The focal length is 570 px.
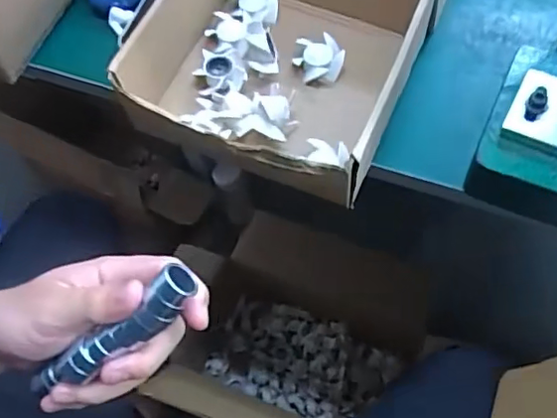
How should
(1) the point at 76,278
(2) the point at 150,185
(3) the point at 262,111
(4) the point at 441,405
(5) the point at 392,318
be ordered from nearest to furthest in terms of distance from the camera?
1. (1) the point at 76,278
2. (3) the point at 262,111
3. (4) the point at 441,405
4. (5) the point at 392,318
5. (2) the point at 150,185

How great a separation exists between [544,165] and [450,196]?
0.247 feet

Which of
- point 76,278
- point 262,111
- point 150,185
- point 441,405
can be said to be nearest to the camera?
point 76,278

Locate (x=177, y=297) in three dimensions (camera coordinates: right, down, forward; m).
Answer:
(-0.053, 0.047, 0.305)

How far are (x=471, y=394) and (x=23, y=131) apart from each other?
3.324 ft

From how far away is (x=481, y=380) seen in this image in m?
0.51

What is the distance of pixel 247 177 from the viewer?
1.10 metres

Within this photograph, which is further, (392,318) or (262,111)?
(392,318)

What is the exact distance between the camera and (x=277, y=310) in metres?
1.08

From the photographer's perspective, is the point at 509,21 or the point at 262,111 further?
the point at 509,21

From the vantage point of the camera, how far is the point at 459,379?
1.717 feet

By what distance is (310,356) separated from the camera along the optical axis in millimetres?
1052

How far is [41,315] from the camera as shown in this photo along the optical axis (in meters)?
0.33

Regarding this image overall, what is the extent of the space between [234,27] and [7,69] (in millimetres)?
203

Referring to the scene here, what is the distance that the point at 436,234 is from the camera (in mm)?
949

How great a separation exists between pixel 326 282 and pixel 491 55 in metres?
0.62

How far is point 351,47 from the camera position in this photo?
19.97 inches

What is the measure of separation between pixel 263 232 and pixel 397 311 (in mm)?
284

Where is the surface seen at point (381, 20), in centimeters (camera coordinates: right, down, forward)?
(9.2, -16.7, 50.4)

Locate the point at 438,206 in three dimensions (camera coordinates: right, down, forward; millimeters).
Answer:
(263, -5, 921)

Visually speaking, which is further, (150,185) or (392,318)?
(150,185)

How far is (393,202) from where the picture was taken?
37.23 inches

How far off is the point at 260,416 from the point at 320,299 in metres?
0.28
